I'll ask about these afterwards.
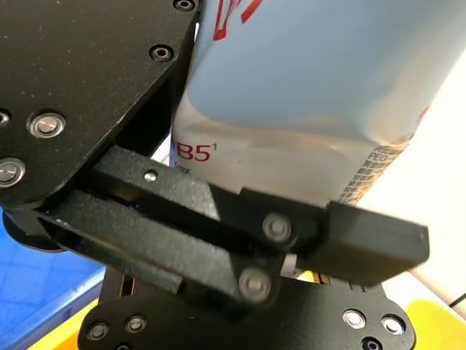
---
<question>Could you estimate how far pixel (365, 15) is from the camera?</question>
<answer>65 mm</answer>
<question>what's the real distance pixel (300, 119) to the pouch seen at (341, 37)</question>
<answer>19 mm</answer>
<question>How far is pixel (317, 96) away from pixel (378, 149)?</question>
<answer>22 mm</answer>
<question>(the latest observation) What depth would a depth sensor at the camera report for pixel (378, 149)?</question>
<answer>88 mm</answer>
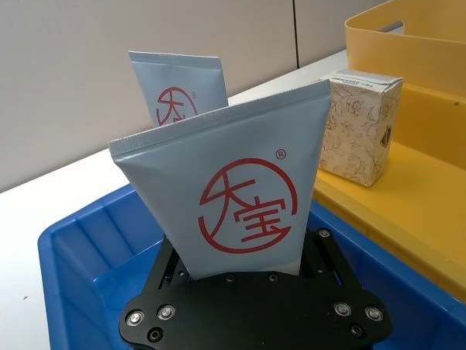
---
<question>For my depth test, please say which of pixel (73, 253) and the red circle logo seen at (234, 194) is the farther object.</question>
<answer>pixel (73, 253)</answer>
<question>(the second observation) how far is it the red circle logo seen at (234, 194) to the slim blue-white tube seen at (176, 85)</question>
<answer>99 mm</answer>
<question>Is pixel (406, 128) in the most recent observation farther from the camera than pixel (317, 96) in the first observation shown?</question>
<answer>yep</answer>
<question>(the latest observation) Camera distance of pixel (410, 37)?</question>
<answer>278 mm</answer>
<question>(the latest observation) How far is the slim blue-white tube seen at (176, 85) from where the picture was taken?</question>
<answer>175 mm</answer>
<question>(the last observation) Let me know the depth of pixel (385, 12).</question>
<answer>378 mm</answer>
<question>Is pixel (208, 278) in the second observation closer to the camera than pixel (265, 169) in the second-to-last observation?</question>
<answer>nope</answer>
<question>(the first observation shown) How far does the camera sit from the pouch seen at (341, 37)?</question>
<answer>69 mm</answer>
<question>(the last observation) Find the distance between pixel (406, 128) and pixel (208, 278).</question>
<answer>295 mm</answer>
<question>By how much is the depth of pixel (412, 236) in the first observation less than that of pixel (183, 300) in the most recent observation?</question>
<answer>25 mm</answer>
